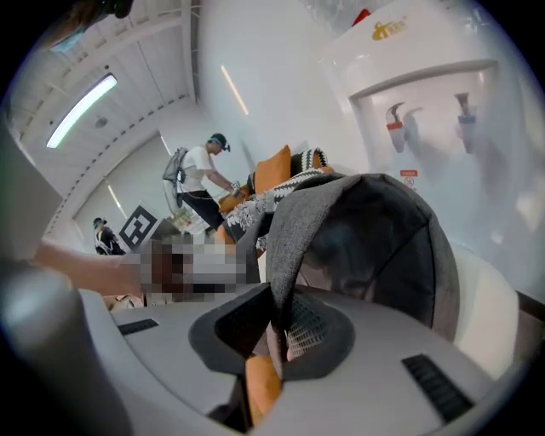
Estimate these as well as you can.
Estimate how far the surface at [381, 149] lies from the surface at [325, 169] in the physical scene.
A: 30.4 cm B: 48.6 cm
B

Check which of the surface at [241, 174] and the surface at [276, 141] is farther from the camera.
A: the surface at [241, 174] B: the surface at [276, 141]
A

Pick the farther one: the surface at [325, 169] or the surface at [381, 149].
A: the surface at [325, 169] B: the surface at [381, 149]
A

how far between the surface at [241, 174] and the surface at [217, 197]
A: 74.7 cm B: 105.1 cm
A

